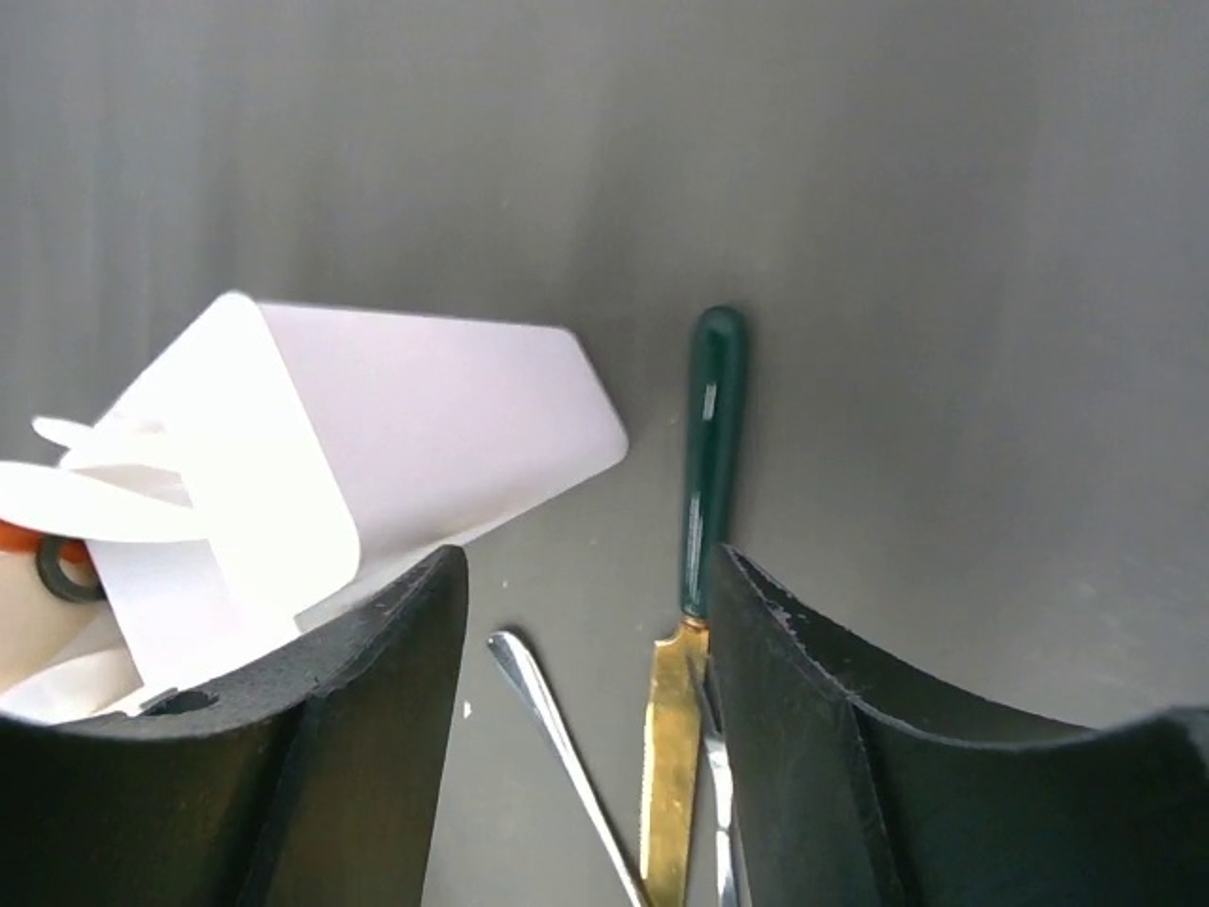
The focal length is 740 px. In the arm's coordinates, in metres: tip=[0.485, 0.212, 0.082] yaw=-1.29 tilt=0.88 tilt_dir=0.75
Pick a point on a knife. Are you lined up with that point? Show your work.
Knife: pixel (720, 335)
Where the gripper would land if it went straight down: (686, 515)
Offset right in the image ≈ 0.009 m
Offset up in the image ≈ 0.046 m
Image right, in the arm's axes = (cos(yaw), sin(yaw)) = (cos(-1.29), sin(-1.29)) = (0.277, -0.961)
Image up, in the arm's axes = (-sin(yaw), cos(yaw)) = (0.961, 0.277)
Move = offset right × image right + offset up × image up = 0.009 × (0.277, -0.961) + 0.046 × (0.961, 0.277) = (0.047, 0.004) m
Goal = tip + move = (0.485, 0.212) + (0.047, 0.004) = (0.532, 0.216) m
Length of the move = √(0.047² + 0.004²) = 0.047 m
Lined up (within 0.02 m)? 0.047 ≥ 0.02, so no
